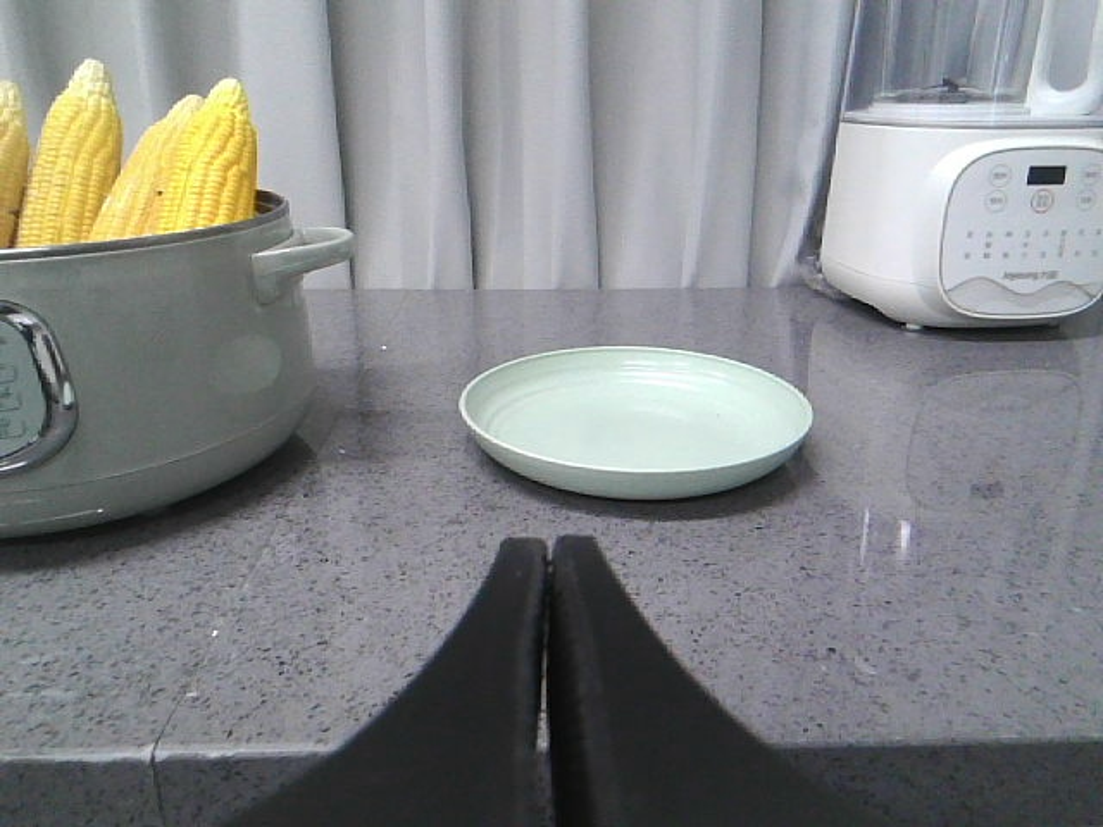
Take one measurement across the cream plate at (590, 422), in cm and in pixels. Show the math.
Real span ≈ 18.8 cm
Edges: (467, 422), (810, 422)
Apparent span = 810 − 467 = 343 px
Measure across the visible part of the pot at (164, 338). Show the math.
Real span ≈ 12.0 cm
Edges: (142, 238), (199, 490)
Apparent span = √((199 − 142)² + (490 − 238)²) = 258 px
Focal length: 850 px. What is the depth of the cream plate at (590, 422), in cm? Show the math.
Depth = focal length × real span / apparent span = 850 × 18.8 / 343 = 46.6 cm
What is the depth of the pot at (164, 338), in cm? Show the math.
Depth = focal length × real span / apparent span = 850 × 12.0 / 258 = 39.5 cm
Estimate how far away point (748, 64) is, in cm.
81.6
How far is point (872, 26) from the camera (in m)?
0.801
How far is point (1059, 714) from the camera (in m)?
0.293
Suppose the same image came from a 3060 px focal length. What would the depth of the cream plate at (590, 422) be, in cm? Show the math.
Depth = focal length × real span / apparent span = 3060 × 18.8 / 343 = 167.7 cm
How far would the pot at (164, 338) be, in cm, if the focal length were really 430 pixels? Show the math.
Depth = focal length × real span / apparent span = 430 × 12.0 / 258 = 20.0 cm
